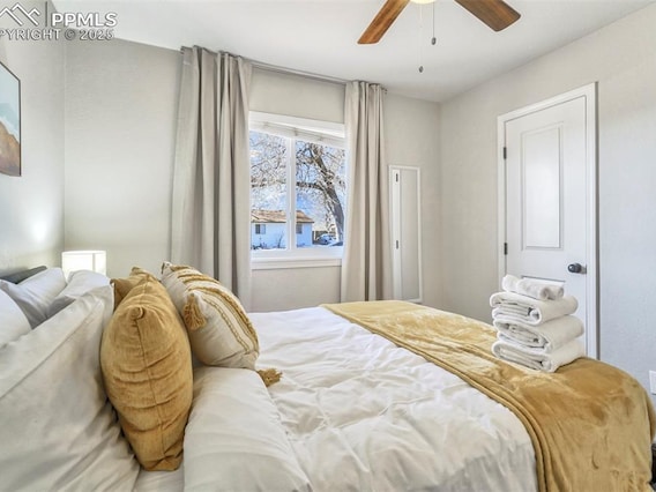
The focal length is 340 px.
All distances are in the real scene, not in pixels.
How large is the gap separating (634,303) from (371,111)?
255 centimetres

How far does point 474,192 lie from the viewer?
3320 mm

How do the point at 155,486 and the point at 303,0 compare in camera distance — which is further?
the point at 303,0

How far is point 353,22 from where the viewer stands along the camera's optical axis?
2.32 metres

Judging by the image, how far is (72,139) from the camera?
8.26 ft

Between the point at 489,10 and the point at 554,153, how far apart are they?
1370 mm

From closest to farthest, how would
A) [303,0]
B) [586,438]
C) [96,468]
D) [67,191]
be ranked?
[96,468] < [586,438] < [303,0] < [67,191]

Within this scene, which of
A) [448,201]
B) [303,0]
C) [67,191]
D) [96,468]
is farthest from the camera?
[448,201]

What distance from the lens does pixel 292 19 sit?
2.30 m

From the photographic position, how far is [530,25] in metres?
2.31

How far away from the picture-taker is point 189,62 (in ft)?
8.97

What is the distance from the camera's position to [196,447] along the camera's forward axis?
694mm

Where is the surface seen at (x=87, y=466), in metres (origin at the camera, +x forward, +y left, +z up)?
(0.67, 0.45, -0.42)

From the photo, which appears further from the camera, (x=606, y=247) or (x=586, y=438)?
(x=606, y=247)

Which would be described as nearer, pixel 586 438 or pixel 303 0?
pixel 586 438

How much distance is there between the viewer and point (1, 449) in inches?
22.1

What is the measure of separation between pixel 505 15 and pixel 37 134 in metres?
2.55

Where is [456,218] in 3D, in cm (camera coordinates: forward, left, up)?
(354, -135, 28)

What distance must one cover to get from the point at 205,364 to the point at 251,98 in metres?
2.49

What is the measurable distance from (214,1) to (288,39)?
0.57m

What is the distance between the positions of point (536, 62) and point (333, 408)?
122 inches

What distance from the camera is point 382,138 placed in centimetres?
334

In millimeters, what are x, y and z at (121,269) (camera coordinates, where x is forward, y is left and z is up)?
(2663, 1547, -178)
